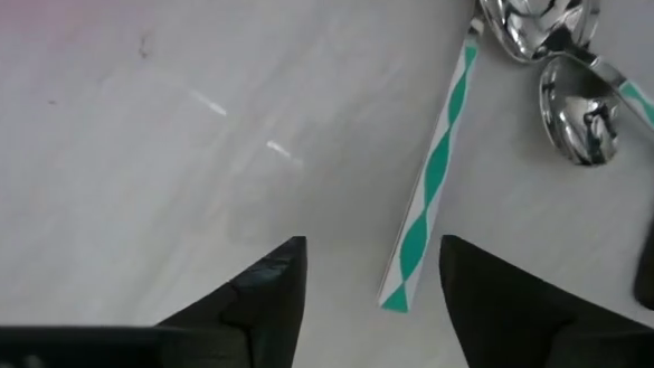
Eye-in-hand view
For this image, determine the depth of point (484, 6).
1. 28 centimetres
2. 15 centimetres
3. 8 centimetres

2

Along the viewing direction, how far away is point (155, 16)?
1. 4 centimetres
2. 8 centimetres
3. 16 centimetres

3

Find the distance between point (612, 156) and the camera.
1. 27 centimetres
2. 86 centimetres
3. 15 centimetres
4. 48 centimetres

3

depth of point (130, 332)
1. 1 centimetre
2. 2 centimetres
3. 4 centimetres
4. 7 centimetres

3

